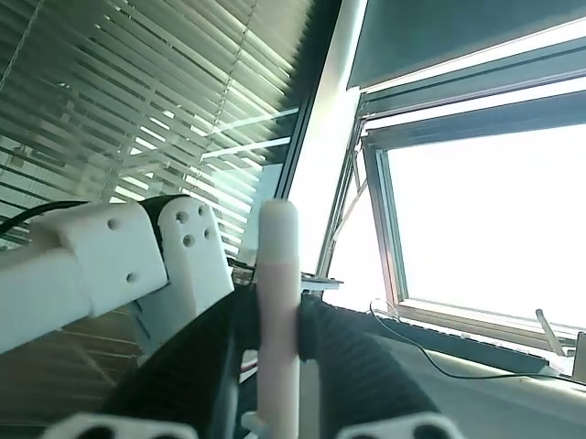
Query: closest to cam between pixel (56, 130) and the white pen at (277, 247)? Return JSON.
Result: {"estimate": "white pen at (277, 247)"}
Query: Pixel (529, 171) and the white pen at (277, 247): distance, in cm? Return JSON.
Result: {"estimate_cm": 80.9}
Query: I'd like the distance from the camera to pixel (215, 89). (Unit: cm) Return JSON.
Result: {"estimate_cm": 81.3}
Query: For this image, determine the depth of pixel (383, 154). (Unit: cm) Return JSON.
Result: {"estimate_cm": 104.9}
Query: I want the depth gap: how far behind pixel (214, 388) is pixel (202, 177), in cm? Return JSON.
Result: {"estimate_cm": 72.1}
